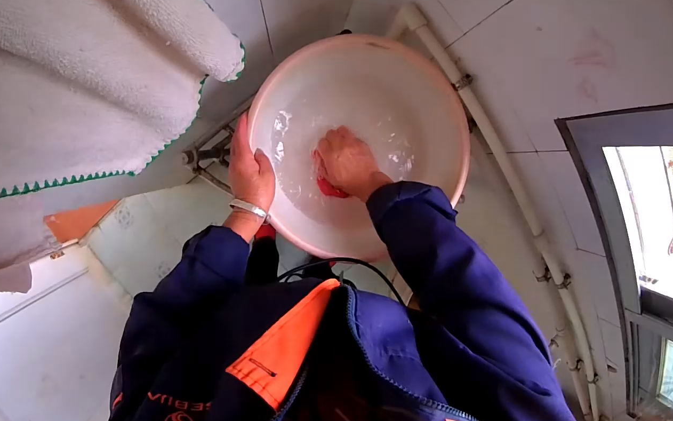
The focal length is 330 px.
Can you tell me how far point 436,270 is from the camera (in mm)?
364

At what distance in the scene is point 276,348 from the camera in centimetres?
21.3

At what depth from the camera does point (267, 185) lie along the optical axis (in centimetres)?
42.9

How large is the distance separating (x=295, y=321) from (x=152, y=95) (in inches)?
8.11

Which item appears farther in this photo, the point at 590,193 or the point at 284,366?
the point at 590,193

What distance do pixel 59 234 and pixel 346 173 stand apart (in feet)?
4.97

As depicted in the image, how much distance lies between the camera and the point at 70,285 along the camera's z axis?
3.387 feet

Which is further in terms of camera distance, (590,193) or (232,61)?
(590,193)

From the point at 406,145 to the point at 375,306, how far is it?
0.36 metres

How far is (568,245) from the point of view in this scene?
1.554ft

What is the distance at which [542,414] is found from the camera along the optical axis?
0.16 meters

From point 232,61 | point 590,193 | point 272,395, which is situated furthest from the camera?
point 590,193

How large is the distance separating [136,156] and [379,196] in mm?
337

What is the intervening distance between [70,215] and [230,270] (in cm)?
131.8

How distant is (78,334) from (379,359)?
1.24 metres

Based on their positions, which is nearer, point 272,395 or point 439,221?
point 272,395

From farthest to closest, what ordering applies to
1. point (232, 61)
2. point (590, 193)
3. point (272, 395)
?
point (590, 193) > point (232, 61) > point (272, 395)

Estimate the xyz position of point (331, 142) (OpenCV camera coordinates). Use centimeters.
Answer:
(-0.7, -10.8, 52.3)

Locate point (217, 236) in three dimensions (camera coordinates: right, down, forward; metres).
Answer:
(-0.152, 0.035, 0.402)

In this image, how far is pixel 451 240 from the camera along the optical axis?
1.213ft

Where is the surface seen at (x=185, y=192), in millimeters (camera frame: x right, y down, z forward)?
(-591, -63, 1197)

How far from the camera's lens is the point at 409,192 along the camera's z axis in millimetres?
444

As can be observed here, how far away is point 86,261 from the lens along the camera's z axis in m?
1.17
